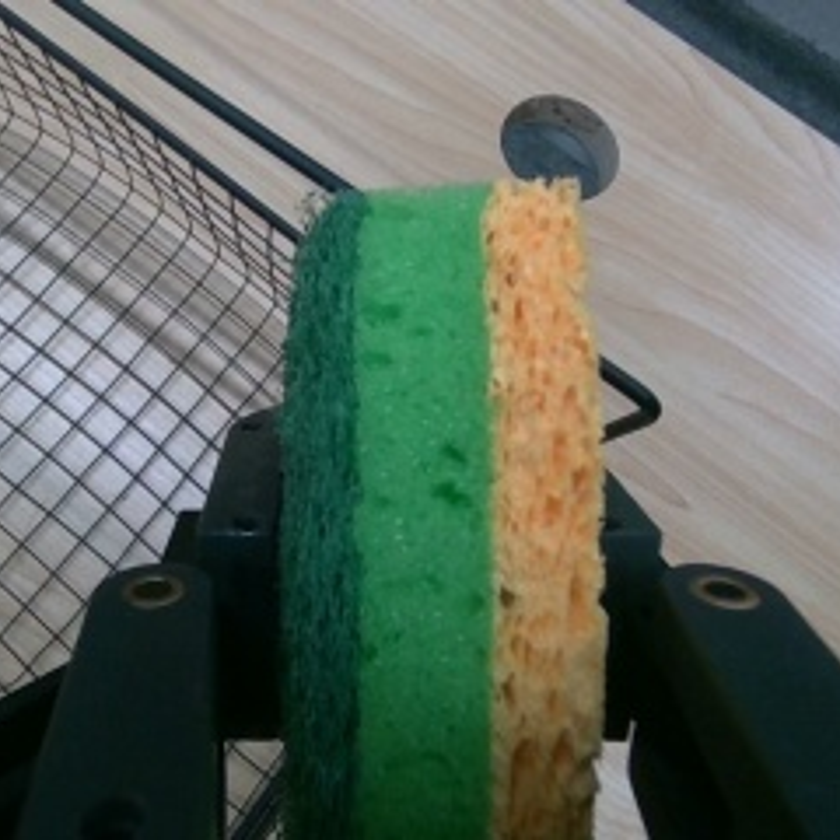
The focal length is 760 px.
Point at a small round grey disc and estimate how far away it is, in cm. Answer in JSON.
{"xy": [558, 141], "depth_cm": 31.1}
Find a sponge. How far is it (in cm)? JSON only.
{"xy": [442, 509], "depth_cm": 6.7}
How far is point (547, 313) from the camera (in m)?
0.07
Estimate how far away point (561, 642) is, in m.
0.07
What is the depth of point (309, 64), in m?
0.30
